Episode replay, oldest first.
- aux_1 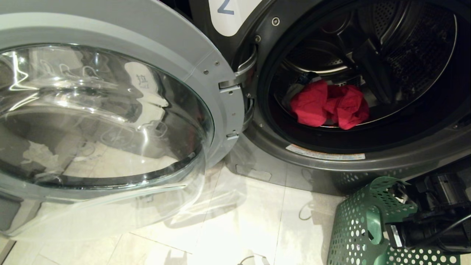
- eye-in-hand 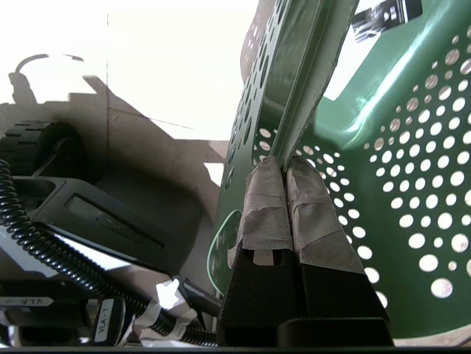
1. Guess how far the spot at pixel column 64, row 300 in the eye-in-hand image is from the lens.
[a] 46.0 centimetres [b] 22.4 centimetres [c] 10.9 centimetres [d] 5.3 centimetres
[a] 46.0 centimetres
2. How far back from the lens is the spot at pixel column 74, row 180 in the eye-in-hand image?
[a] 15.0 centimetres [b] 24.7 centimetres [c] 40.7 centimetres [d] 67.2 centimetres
[c] 40.7 centimetres
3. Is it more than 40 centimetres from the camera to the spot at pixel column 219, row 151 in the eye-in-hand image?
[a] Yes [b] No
[a] Yes
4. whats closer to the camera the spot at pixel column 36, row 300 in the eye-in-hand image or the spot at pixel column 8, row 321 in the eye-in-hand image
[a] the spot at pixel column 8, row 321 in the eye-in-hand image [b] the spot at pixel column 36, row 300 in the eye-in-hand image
[b] the spot at pixel column 36, row 300 in the eye-in-hand image
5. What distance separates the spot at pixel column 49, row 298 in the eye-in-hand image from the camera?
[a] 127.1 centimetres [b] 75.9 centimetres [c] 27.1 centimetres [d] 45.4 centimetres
[d] 45.4 centimetres
